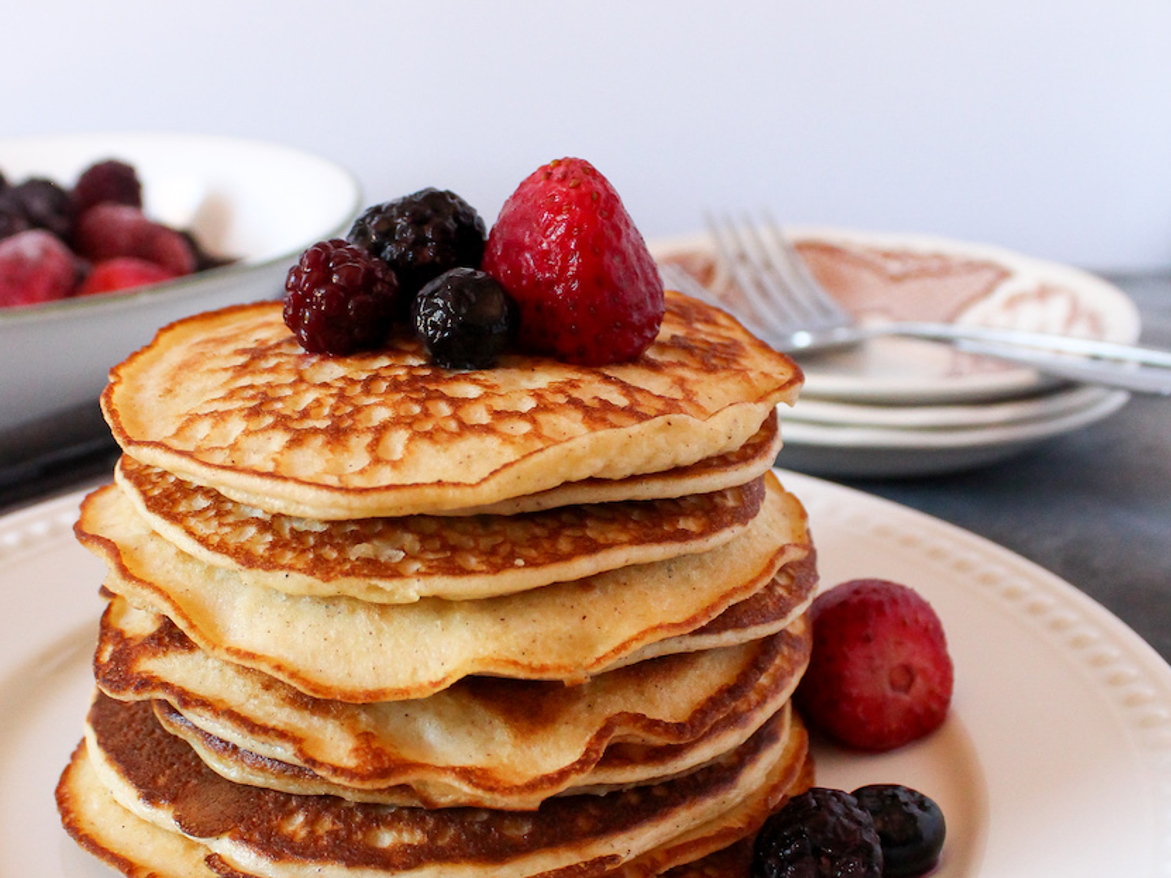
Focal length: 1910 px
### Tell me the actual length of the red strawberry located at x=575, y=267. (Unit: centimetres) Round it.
3cm

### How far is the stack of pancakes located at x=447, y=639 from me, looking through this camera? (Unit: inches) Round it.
12in

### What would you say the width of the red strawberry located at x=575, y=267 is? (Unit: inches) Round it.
1in

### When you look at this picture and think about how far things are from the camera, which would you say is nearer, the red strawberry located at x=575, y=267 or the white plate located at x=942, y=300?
The red strawberry

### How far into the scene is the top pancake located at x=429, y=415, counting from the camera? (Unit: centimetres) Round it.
30cm

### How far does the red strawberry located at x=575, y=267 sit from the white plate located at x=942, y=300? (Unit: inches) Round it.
11in

